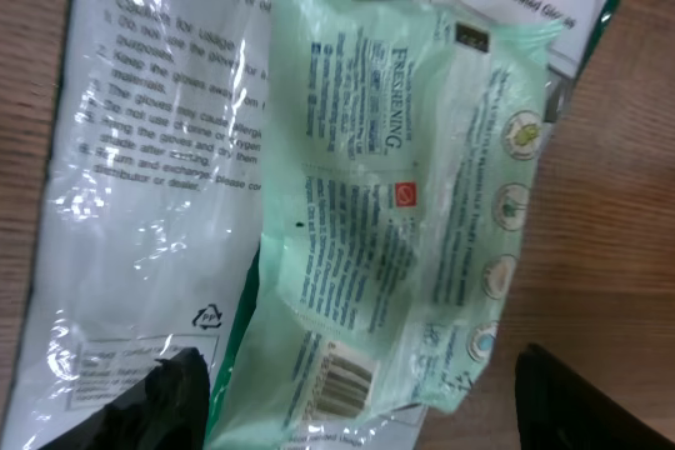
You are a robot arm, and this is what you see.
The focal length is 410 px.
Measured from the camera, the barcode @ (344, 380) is 0.104 metres away.
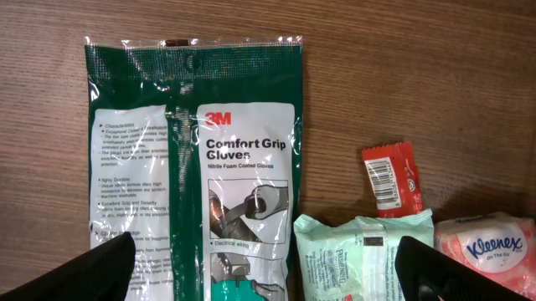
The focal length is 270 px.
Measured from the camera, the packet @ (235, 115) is 0.177 metres away.
